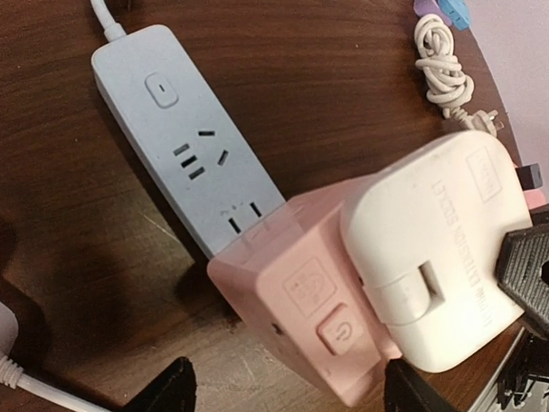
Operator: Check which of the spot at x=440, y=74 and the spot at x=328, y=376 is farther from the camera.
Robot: The spot at x=440, y=74
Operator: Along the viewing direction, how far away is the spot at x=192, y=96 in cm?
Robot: 13.3 cm
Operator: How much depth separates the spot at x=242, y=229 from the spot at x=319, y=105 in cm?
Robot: 6.9 cm
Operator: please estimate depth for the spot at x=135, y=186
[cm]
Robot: 14.2 cm
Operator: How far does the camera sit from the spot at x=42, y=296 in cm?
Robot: 11.2 cm
